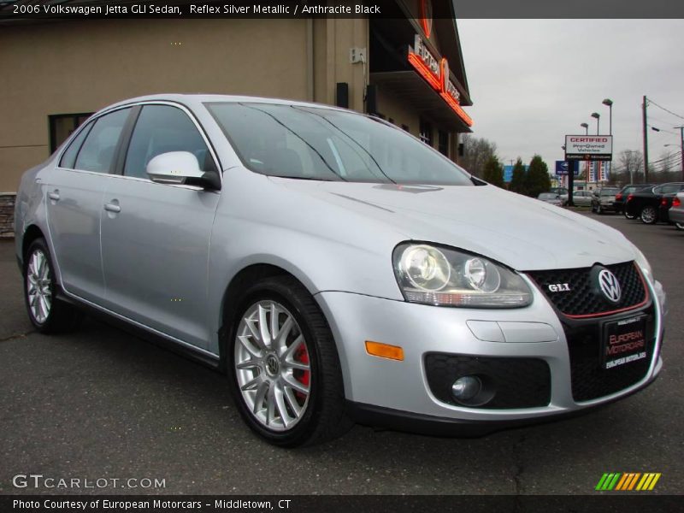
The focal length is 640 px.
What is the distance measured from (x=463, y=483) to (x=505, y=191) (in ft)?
6.13

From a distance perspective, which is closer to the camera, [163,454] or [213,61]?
[163,454]

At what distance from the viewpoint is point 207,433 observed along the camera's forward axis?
2.95 meters

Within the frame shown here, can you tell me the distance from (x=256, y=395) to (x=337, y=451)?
42cm

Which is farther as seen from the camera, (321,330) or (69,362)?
(69,362)

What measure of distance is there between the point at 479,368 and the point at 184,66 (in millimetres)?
11901

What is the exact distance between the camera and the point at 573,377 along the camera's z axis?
94.3 inches

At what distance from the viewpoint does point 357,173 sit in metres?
3.32

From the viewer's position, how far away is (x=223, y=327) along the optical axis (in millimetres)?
2939

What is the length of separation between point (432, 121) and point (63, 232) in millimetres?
19395

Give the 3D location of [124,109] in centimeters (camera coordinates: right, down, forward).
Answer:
(-138, -93, 408)

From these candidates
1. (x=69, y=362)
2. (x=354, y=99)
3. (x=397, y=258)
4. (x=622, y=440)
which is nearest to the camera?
(x=397, y=258)

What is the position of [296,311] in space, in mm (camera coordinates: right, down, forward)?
(-181, 219, 2555)

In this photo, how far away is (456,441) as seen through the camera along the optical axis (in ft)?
9.54

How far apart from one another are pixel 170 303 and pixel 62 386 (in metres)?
0.90

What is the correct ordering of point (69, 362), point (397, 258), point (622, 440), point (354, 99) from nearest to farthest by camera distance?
point (397, 258) < point (622, 440) < point (69, 362) < point (354, 99)

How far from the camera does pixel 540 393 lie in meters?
2.37

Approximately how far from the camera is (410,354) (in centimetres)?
229

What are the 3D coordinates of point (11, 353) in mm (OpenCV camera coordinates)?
(-2134, 627, 4160)

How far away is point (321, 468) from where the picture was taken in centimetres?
261

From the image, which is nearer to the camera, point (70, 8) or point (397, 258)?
point (397, 258)

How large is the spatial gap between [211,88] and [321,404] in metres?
11.2

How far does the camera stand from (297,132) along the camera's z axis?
11.5 ft
